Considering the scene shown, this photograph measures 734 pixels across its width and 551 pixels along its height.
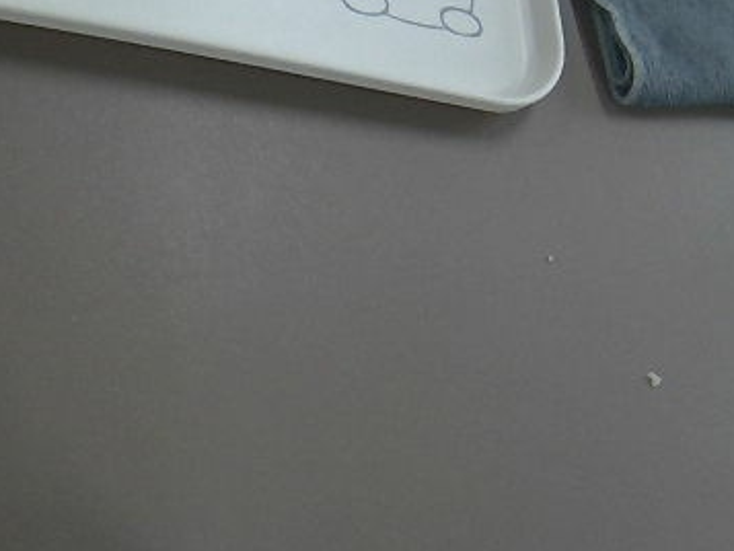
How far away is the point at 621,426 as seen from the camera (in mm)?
348

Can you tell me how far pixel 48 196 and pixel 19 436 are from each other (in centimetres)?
7.3

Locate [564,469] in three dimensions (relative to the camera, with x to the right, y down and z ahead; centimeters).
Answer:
(6.7, 6.7, 33.1)

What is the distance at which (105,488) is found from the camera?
10.18 inches

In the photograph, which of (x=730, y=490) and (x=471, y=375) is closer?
(x=471, y=375)

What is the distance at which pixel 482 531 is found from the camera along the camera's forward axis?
308 mm

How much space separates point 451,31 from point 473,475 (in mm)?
170

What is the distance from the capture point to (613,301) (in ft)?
1.206

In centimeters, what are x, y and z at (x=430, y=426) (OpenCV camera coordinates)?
(2.1, 4.9, 31.3)

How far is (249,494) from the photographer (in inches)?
10.90

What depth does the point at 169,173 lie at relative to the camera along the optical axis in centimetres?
30.3

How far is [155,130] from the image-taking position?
30.6 cm

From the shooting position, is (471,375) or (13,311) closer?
(13,311)

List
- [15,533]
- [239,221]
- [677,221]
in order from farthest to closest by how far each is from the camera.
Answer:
[677,221]
[239,221]
[15,533]

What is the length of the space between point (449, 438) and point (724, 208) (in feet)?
0.575

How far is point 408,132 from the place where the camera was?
352 mm

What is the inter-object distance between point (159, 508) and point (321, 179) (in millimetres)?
125

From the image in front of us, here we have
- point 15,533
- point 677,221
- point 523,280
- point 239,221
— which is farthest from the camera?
point 677,221

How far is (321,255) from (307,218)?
0.014 m

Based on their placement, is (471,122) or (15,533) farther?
(471,122)

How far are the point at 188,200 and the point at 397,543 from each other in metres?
0.126

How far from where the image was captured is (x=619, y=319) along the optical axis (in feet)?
1.201

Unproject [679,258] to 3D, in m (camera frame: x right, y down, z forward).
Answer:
(0.123, -0.006, 0.391)
